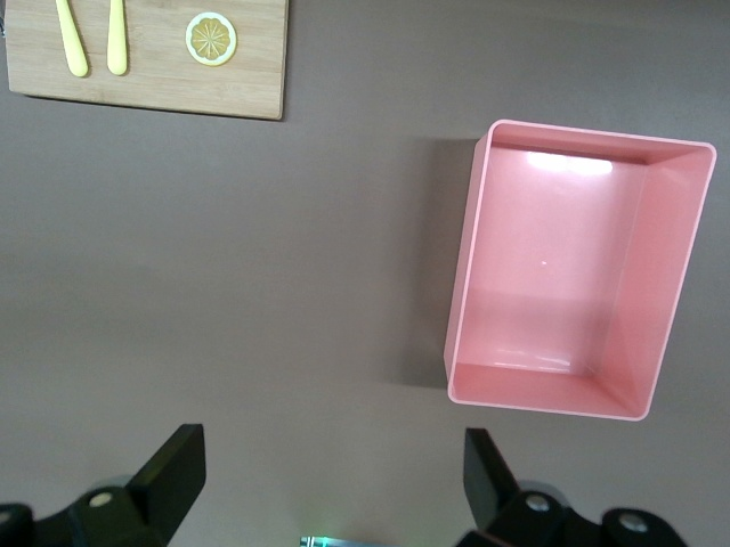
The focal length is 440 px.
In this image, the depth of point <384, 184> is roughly 22.2 in.
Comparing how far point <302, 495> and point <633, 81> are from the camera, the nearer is point <633, 81>.
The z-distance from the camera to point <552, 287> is 23.2 in.
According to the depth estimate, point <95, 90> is 20.9 in from the camera.
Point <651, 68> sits 20.9 in from the camera.
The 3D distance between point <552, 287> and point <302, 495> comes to 18.5 in.
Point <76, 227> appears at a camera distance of 22.8 in.
